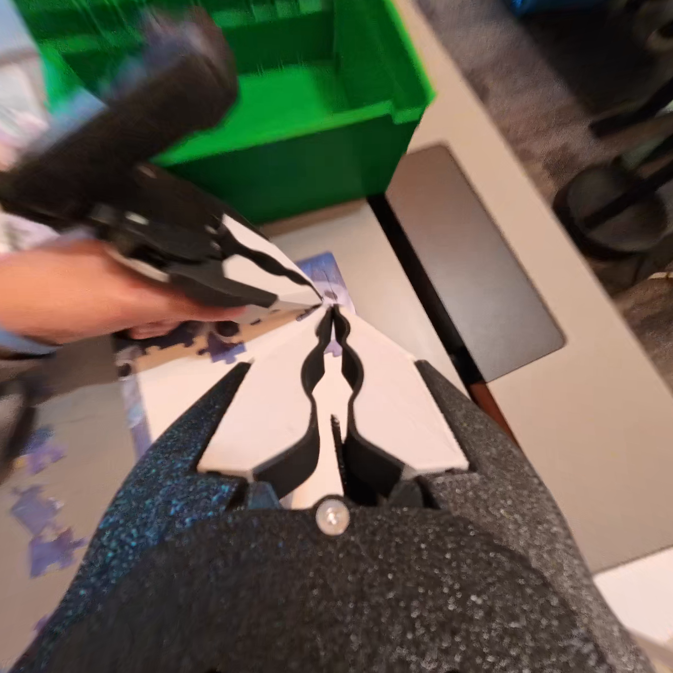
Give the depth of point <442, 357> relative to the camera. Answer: 26.3 centimeters
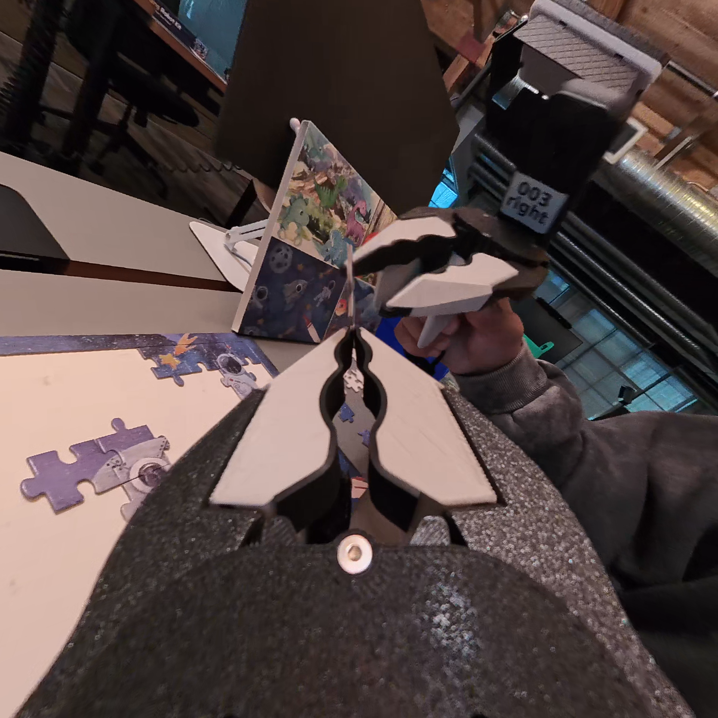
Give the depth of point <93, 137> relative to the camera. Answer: 185.6 centimeters
